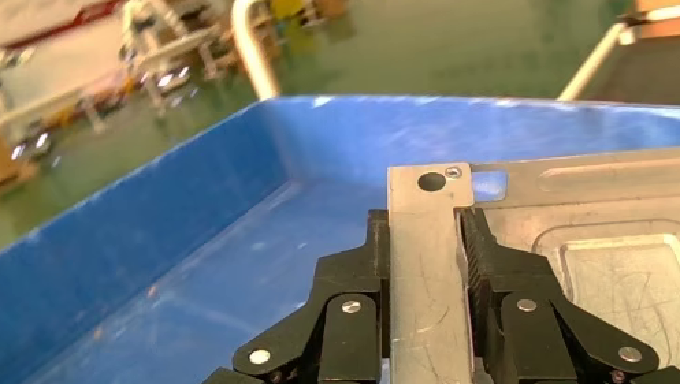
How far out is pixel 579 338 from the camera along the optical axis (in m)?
0.106

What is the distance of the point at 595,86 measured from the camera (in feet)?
3.518

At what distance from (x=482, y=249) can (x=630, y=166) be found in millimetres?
74

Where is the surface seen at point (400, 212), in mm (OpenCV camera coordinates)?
(17, 6, 167)

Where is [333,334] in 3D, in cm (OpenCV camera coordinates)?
(-0.1, 2.7, 11.1)

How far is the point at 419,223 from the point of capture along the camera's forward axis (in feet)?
0.535

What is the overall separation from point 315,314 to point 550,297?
49mm

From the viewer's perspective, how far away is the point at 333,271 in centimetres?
13.6

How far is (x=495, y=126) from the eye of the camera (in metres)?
0.419

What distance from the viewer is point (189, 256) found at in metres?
0.529

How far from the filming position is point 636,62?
3.726 ft

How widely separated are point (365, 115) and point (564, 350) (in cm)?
40.5

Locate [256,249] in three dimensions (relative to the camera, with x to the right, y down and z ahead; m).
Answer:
(-0.071, 0.050, 0.523)

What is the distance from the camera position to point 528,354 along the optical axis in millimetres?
100

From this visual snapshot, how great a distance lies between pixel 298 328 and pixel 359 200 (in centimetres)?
42.0

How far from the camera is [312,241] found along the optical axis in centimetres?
50.2
